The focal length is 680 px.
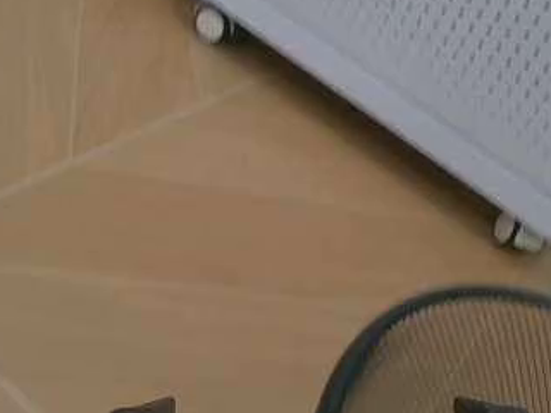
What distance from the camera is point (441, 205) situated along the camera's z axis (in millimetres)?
821

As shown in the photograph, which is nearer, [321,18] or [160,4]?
[321,18]

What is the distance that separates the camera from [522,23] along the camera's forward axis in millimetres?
668

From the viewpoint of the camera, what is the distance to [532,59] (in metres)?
0.675

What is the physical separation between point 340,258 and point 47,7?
462mm

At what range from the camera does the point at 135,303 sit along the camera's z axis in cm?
55.3

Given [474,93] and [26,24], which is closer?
[474,93]

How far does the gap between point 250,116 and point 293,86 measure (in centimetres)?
10.9

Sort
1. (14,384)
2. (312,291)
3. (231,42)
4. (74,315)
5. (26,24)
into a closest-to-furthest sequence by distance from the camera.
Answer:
(14,384) < (74,315) < (312,291) < (26,24) < (231,42)

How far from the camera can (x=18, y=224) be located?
22.33 inches

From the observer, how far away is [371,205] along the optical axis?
30.34 inches

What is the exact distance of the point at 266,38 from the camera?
83.4 cm

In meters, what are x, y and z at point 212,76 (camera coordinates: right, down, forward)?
(-0.077, -0.157, 0.843)

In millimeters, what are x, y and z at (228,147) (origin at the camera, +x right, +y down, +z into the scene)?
(-52, -64, 751)

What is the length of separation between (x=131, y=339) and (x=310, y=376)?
15.2cm

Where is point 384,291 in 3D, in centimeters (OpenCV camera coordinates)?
(10.9, 8.6, 67.4)

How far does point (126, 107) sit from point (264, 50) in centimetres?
26.6

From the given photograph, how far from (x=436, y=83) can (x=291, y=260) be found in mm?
255

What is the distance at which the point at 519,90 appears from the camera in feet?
2.276

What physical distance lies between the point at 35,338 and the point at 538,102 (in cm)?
52.2

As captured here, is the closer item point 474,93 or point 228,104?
point 474,93

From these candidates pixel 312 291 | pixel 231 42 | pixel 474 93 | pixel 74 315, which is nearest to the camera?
pixel 74 315

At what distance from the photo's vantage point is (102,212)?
612 millimetres
